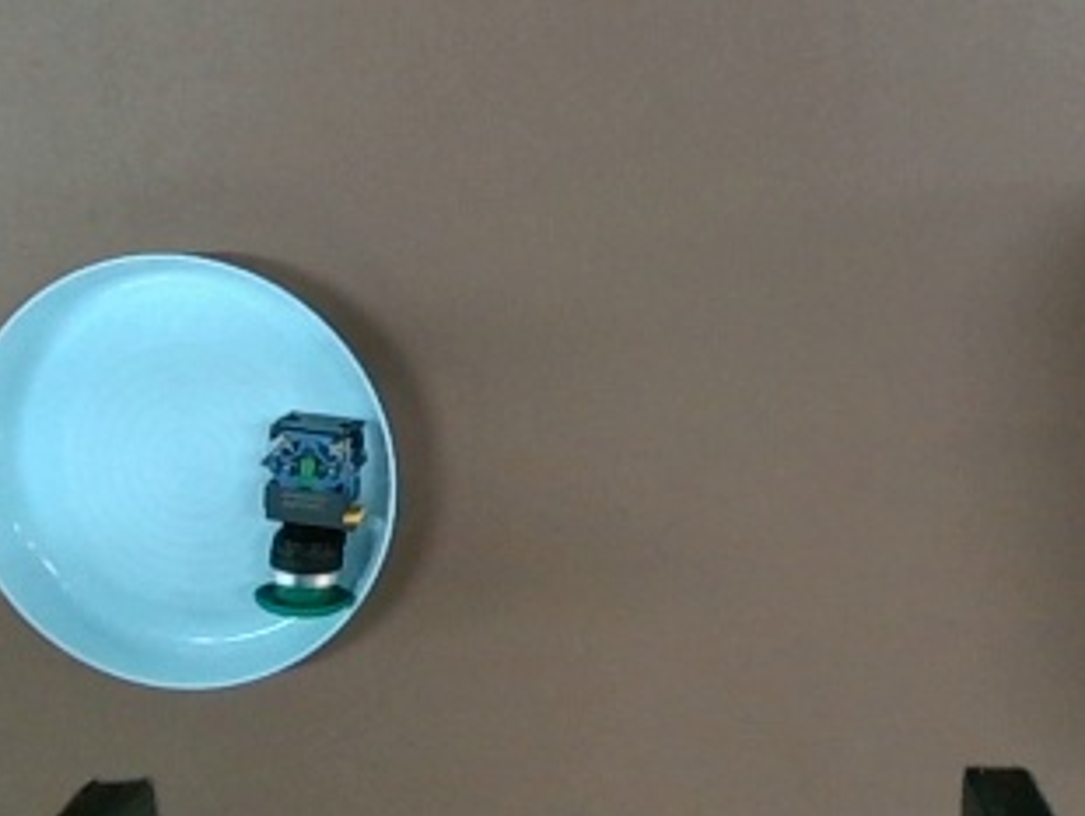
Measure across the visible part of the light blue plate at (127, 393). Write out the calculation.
Real size ≈ 18.2 cm
Opposite edges: (178, 257), (178, 688)
Apparent size = 688 - 257 = 431 px
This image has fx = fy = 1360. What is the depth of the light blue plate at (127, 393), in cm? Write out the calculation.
Distance = focal length * real size / apparent size = 1360 * 18.2 / 431 = 57.4 cm
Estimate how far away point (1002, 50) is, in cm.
53.2
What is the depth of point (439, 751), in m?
0.586
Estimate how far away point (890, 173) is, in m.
0.541
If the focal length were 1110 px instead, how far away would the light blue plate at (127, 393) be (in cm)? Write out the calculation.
Distance = focal length * real size / apparent size = 1110 * 18.2 / 431 = 46.9 cm
